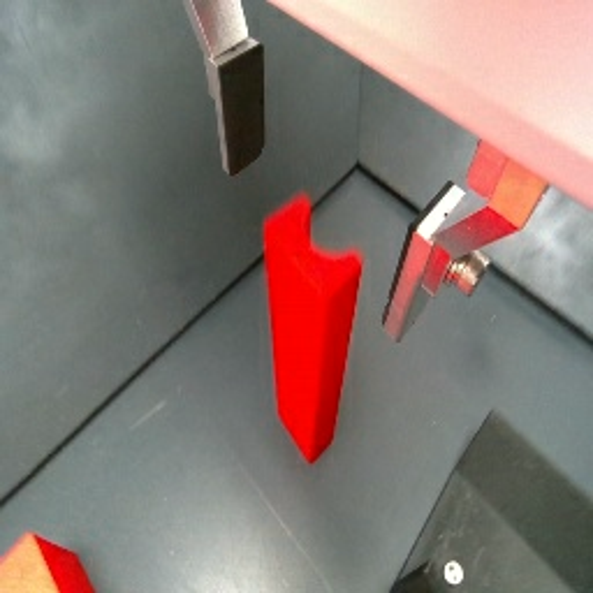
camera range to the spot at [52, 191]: 9.8 inches
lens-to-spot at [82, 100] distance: 10.1 inches
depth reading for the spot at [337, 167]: 15.0 inches
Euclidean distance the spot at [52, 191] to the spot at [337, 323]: 8.6 inches
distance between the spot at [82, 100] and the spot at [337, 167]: 9.2 inches
